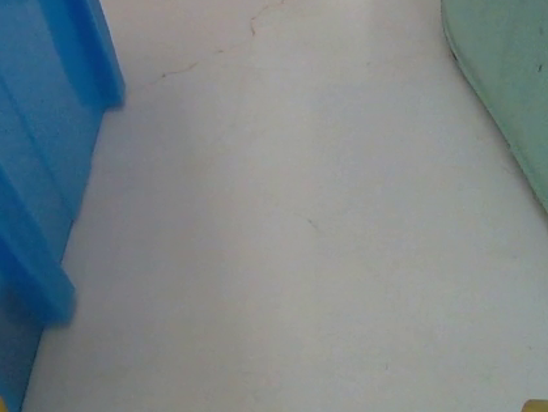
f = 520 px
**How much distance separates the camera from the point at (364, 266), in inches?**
Depth: 7.8 inches.

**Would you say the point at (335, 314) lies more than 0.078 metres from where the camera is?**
Yes.

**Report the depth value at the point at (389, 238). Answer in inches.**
Somewhere near 8.1 inches.

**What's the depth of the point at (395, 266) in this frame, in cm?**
Approximately 19.7 centimetres.

